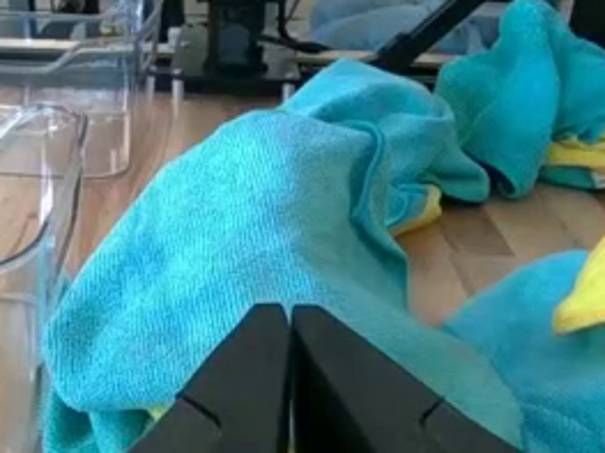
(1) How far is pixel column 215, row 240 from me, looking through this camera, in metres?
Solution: 0.279
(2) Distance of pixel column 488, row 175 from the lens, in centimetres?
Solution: 56.4
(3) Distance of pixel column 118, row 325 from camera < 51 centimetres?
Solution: yes
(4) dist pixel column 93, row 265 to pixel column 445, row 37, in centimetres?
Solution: 57.8
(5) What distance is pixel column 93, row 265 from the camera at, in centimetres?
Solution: 29.7
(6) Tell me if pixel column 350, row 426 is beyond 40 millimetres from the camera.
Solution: yes
